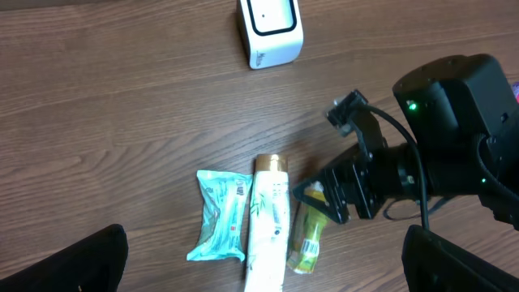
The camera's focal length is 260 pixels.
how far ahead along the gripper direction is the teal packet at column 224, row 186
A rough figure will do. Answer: 25 cm
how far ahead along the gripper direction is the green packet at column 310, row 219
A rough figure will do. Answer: 21 cm
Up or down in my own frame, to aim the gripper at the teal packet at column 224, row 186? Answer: down
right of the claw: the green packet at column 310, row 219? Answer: yes
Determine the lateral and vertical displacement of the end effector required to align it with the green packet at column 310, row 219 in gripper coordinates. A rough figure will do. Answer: 7 cm to the right, 18 cm down
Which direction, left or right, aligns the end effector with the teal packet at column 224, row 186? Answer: left
